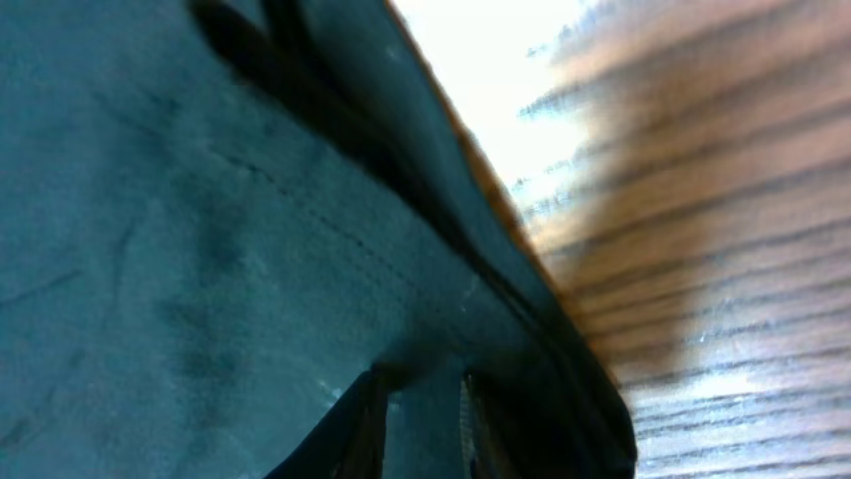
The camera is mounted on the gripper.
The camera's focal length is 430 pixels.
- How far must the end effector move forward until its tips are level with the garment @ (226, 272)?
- Close to 2.1 centimeters.
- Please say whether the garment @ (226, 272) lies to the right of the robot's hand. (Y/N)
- N
